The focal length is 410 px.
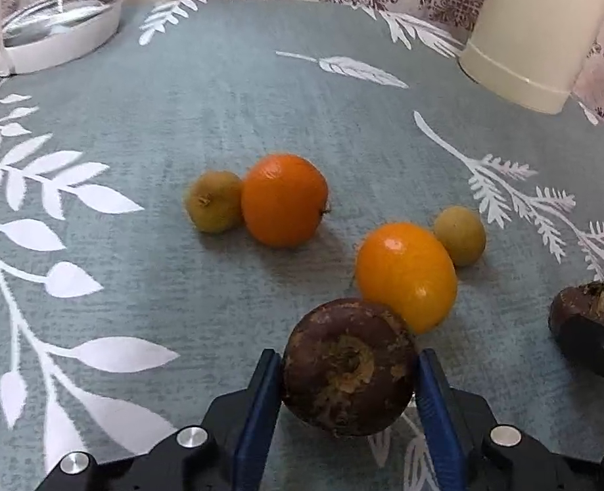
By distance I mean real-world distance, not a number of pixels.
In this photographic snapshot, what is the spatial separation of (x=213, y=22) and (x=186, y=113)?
18.7 cm

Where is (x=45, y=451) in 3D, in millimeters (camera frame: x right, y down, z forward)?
(-91, 69, 106)

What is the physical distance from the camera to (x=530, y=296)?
173 mm

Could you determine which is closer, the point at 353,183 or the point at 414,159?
the point at 353,183

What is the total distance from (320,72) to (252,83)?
2.27 inches

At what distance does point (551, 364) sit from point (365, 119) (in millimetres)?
186

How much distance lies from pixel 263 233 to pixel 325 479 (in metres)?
0.098

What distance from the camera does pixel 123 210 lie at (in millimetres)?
183

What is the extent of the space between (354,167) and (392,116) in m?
0.068

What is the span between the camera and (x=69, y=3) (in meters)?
0.313

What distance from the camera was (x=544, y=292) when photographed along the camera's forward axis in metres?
0.176

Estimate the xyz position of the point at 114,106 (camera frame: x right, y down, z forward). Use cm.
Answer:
(-12.9, -9.4, 24.2)

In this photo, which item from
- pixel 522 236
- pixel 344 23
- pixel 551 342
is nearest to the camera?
pixel 551 342

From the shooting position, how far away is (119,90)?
0.843 ft

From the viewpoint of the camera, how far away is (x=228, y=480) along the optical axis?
0.068 metres

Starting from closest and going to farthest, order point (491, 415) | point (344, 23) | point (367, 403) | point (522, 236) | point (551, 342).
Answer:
point (491, 415) → point (367, 403) → point (551, 342) → point (522, 236) → point (344, 23)

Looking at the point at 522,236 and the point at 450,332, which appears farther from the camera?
the point at 522,236

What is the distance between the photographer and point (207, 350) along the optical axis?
0.142m

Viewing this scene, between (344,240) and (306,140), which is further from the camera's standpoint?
(306,140)

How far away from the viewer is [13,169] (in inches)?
7.63

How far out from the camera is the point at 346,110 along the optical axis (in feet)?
0.855

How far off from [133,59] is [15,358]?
0.263m

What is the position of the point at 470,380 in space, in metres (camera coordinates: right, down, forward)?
(0.065, 0.053, 0.142)
